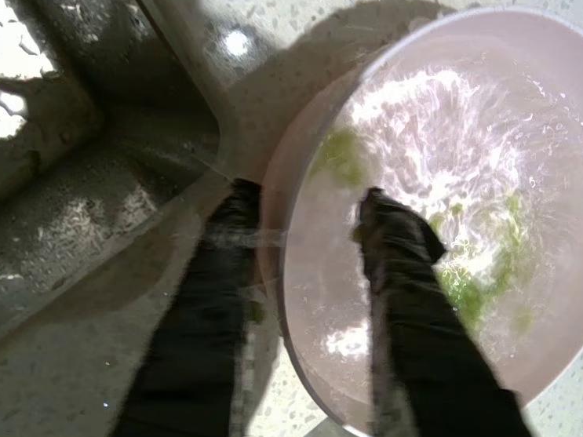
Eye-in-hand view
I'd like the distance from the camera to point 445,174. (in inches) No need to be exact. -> approximately 7 in
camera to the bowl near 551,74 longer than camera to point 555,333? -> no
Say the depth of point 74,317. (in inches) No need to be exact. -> approximately 6 in
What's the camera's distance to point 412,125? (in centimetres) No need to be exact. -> approximately 16 cm
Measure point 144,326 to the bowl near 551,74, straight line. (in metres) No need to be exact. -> approximately 0.15 m
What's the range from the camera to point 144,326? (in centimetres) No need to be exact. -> approximately 17 cm
